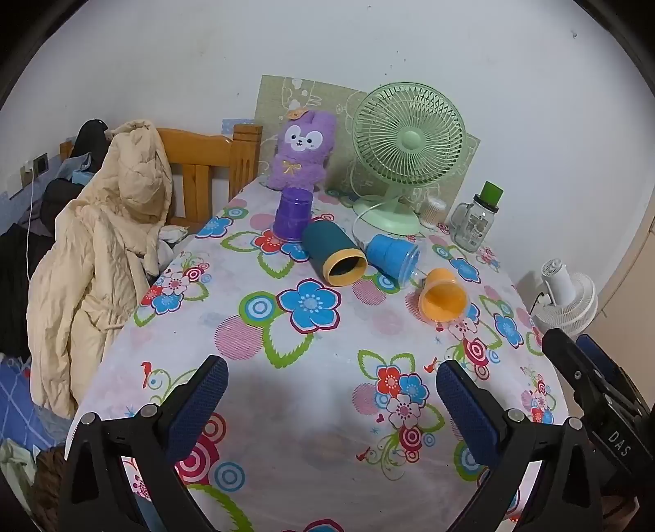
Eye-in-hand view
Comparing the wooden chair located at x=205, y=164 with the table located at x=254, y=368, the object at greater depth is the wooden chair.
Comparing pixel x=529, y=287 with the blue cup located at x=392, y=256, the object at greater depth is pixel x=529, y=287.
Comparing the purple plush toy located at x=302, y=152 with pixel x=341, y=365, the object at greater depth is the purple plush toy located at x=302, y=152.
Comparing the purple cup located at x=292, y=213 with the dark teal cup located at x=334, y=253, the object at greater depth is the purple cup.
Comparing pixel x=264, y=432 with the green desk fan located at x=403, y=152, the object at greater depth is the green desk fan located at x=403, y=152.
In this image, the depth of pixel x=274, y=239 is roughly 42 centimetres.
